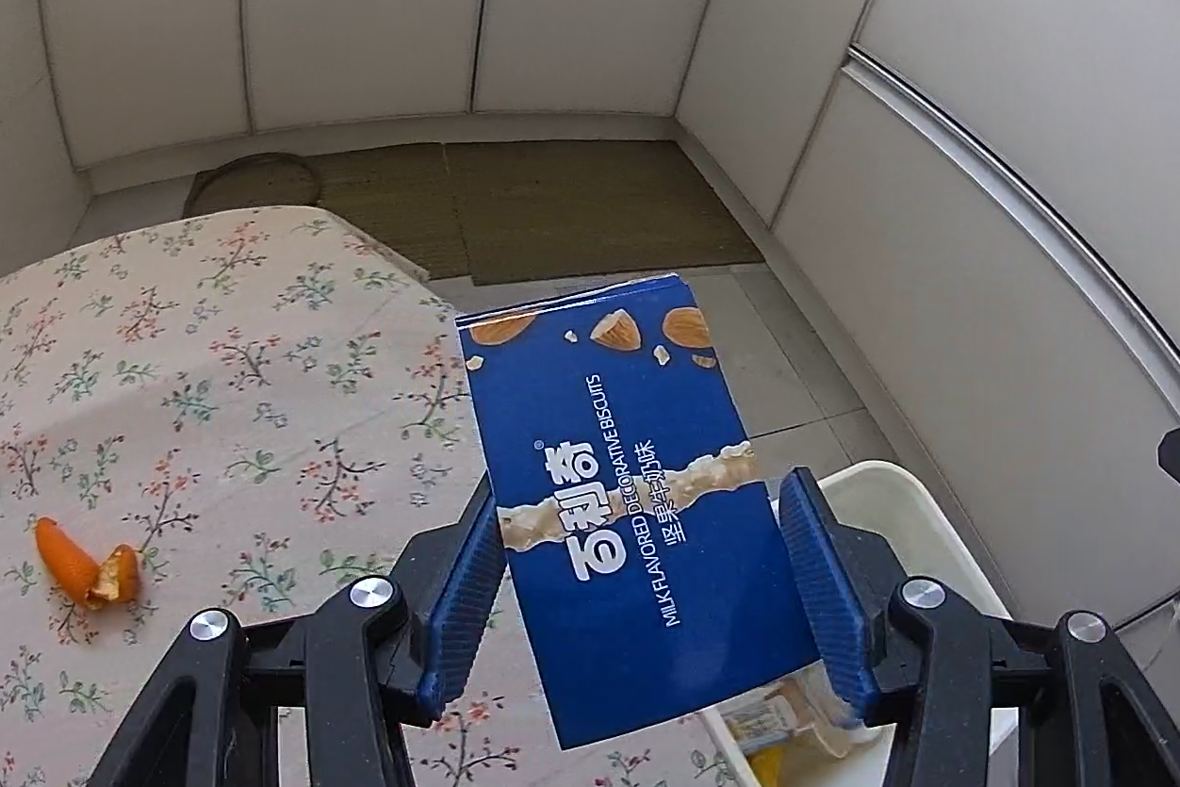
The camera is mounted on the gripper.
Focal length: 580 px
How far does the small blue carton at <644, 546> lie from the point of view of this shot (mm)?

Approximately 104 millimetres.

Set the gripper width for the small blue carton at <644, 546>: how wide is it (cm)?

My estimate is 5.2 centimetres.

